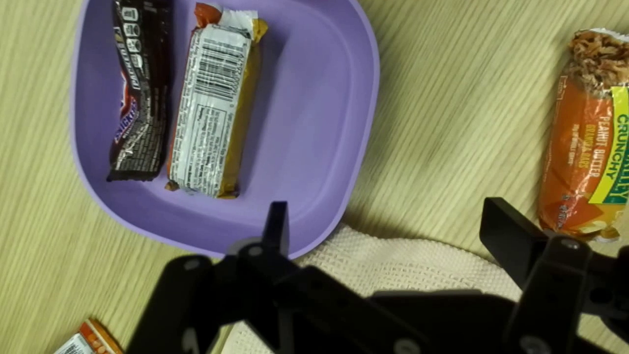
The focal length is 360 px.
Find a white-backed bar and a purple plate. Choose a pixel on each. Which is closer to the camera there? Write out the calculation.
White-backed bar: at (211, 107), depth ~ 21.5 cm
Purple plate: at (315, 123), depth ~ 24.0 cm
Comparison: 21.5 < 24.0
Answer: white-backed bar
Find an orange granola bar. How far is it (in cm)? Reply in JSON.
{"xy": [584, 158], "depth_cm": 20.3}
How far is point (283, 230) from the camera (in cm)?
12.9
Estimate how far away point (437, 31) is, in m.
0.222
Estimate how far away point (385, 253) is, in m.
0.236
